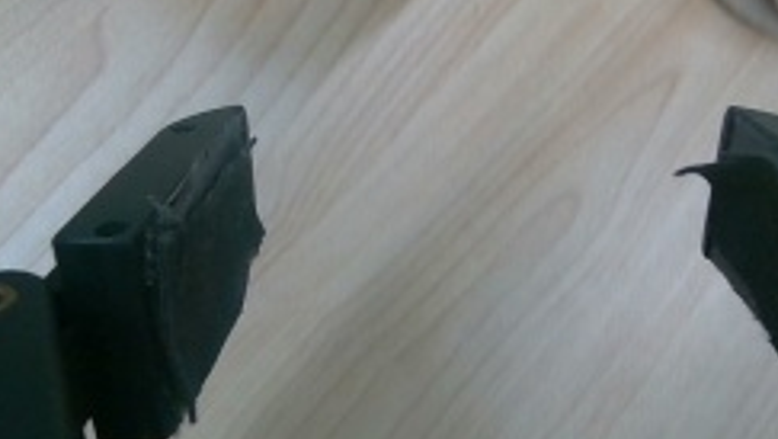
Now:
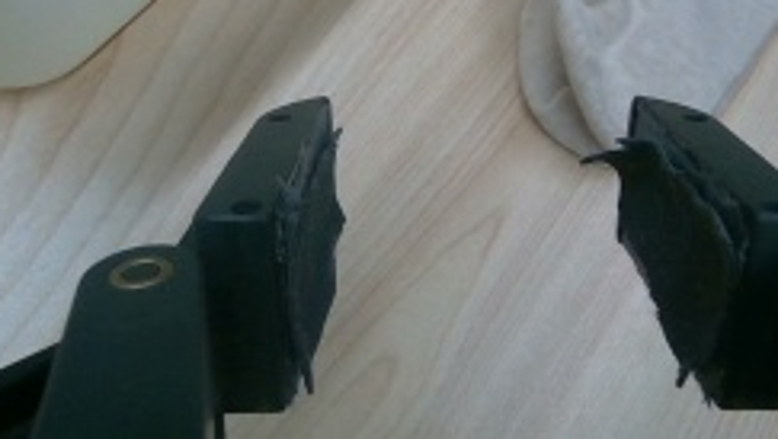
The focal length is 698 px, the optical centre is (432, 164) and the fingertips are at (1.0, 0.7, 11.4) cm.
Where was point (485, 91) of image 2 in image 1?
out of view
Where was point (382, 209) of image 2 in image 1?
[566, 61]
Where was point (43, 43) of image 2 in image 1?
out of view
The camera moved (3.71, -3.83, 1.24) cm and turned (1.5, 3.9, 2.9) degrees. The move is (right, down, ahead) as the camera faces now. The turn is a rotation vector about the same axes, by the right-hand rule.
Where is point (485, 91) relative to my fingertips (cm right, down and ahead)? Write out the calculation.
Match in image 1: out of view, so can't triangulate
Depth ≈ 20.6 cm
Right of the camera = (x − centre x) × depth ÷ focal length = (485 − 432) × 20.6 ÷ 698 = 1.6 cm
Down from the camera = (y − centre y) × depth ÷ focal length = (91 − 164) × 20.6 ÷ 698 = -2.2 cm
From the fingertips = (right, down, depth) − fingertips = (1.6, -2.2, 20.6) − (1.0, 0.7, 11.4) = (0.6, -2.9, 9.2) cm
Between the fingers? no
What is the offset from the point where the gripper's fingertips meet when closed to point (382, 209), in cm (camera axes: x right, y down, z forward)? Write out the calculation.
Match in image 1: (566, 61)
Lens distortion: small
Without the rotation = (566, 61) rotated by (-1.5, -3.9, -2.9) degrees = (512, 75)
Parallax in y = 75 − 209 = -134 px
Pixels from centre = 75 − 164 = -89 px
Depth = (focal length × move down − pixels from centre × move ahead) ÷ parallax = (698 × (-3.83) − (-89) × 1.24) ÷ (-134) = (-2673.34 − (-110.36)) ÷ (-134) = -2562.98 ÷ (-134) = 19.1 cm
Right of the camera = (x − centre x) × depth ÷ focal length = (382 − 432) × 19.1 ÷ 698 = -1.4 cm
Down from the camera = (y − centre y) × depth ÷ focal length = (209 − 164) × 19.1 ÷ 698 = 1.2 cm
From the fingertips = (right, down, depth) − fingertips = (-1.4, 1.2, 19.1) − (1.0, 0.7, 11.4) = (-2.4, 0.5, 7.7) cm
Between the fingers? no
